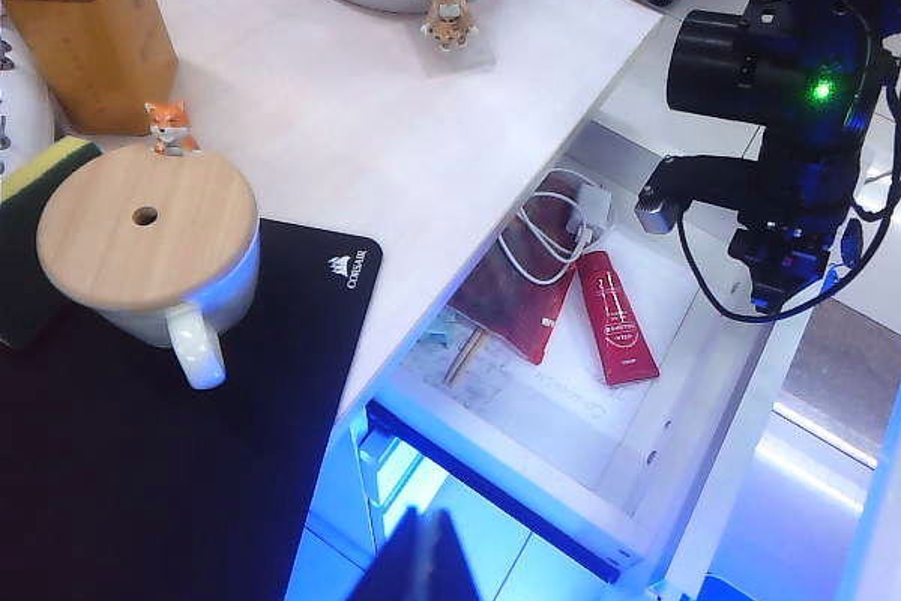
The cleaning sponge located at (x=27, y=235) within 20cm of the fingers' ends? Yes or no?
Answer: no
What is the current distance between the fingertips and the lidded white mug located at (x=147, y=247)?
Answer: around 29.8cm
